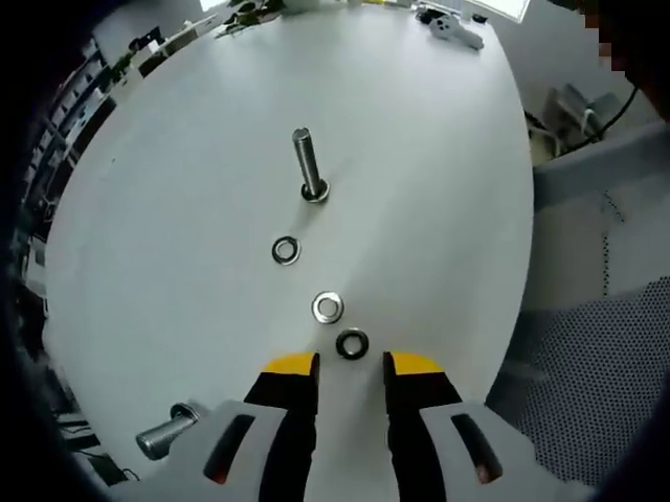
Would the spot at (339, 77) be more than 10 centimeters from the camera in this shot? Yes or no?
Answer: yes
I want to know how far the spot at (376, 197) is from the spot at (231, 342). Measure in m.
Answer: 0.144 meters
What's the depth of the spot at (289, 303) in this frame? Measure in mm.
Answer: 136 millimeters
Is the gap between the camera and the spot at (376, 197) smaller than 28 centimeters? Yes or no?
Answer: yes
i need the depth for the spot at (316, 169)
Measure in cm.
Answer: 12.3 centimeters
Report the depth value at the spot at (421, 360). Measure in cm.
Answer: 9.5 centimeters
